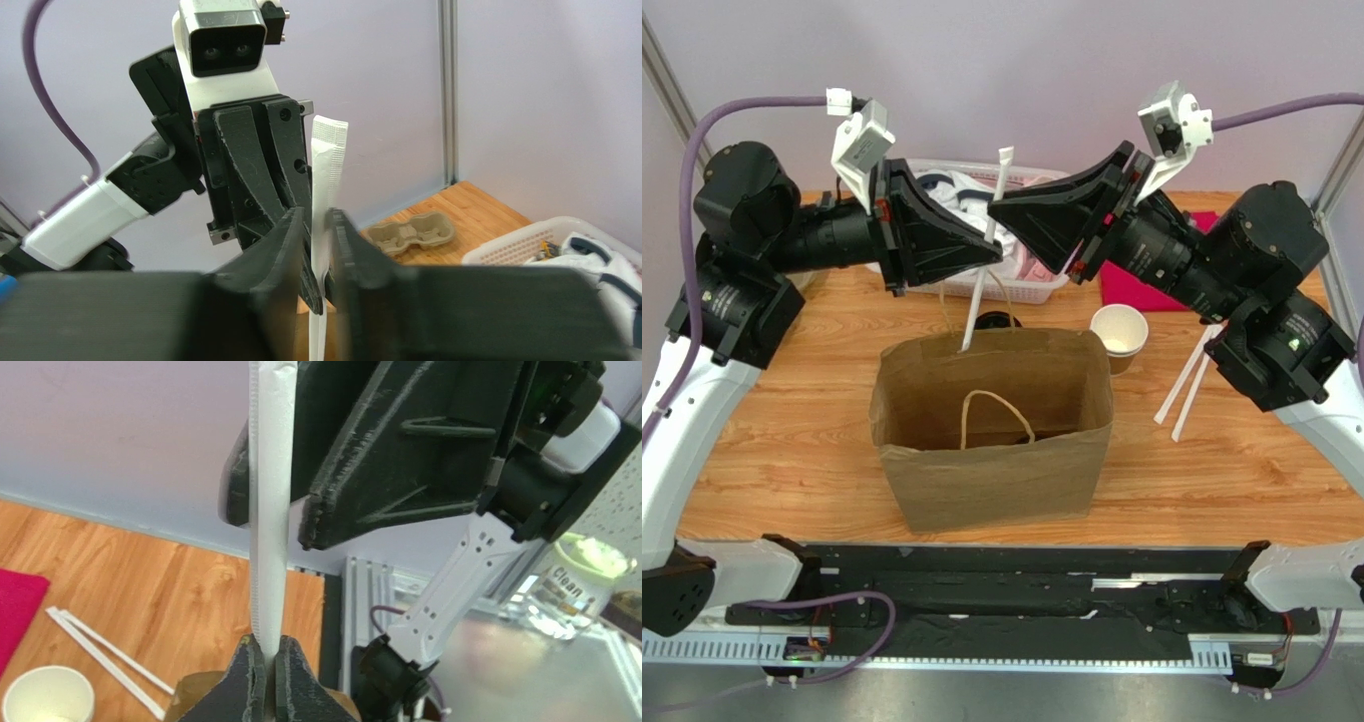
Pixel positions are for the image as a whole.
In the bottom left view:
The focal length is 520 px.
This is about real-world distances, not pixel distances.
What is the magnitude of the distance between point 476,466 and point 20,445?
0.890m

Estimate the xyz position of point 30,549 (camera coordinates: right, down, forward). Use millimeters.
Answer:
(-458, 12, 771)

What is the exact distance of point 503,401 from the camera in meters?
0.161

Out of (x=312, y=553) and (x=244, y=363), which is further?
(x=312, y=553)

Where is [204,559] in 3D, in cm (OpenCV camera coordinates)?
(-20.1, 3.1, 86.3)

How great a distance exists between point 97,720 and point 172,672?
0.385ft

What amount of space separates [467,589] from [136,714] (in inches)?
16.94

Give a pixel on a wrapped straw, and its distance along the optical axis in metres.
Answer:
(274, 475), 0.107 metres

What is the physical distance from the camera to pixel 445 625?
1.949ft

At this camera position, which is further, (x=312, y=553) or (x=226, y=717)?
(x=312, y=553)

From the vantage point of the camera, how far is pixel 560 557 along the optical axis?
0.906 meters

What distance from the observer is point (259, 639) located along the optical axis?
0.126 meters

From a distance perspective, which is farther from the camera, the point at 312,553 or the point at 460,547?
the point at 312,553

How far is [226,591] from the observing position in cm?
82.3

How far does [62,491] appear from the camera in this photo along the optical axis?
0.894 meters

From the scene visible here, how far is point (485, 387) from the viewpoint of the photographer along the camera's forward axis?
16.0cm

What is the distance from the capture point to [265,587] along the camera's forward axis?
0.118m

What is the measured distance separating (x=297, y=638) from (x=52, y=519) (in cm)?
45.7
